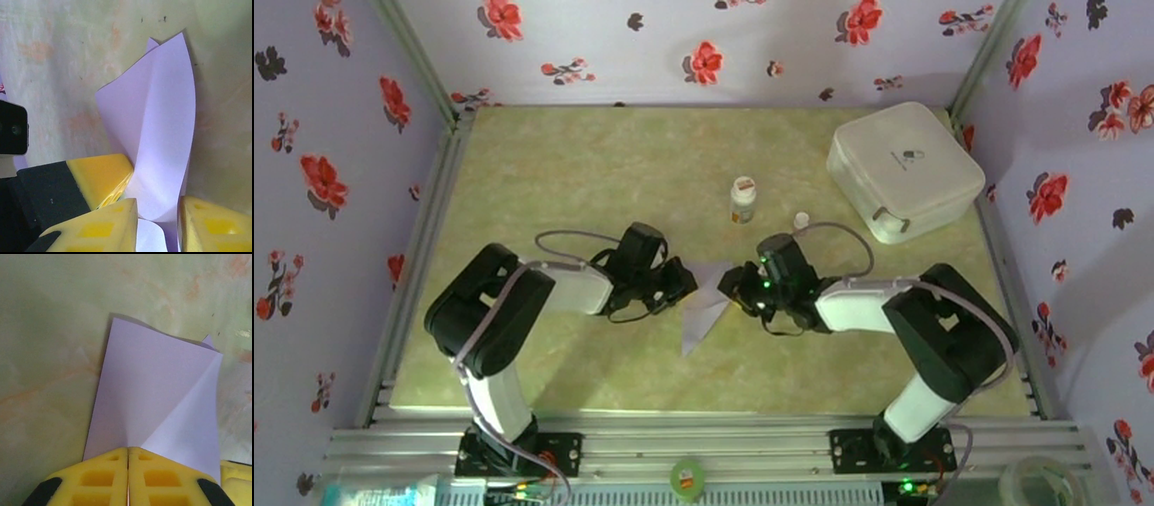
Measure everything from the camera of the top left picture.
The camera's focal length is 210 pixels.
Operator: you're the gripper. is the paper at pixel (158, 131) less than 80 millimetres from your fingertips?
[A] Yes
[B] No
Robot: [A] Yes
